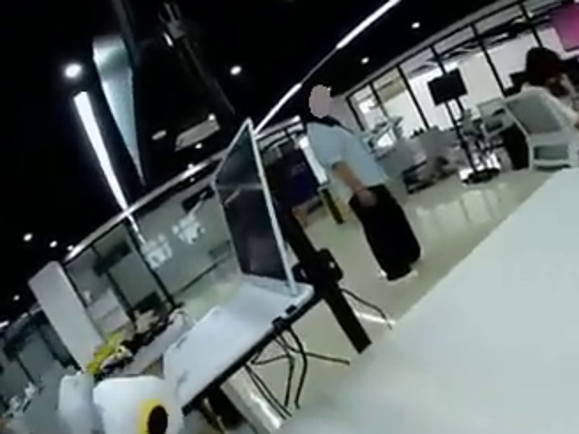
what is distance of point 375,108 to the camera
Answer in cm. about 565.7 cm
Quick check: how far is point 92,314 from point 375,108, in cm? about 527.5 cm
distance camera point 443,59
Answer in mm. about 4993 mm
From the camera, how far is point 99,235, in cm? about 503.7 cm
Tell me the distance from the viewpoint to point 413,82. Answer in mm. about 5211 mm
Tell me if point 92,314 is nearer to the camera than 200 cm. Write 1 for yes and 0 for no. 0
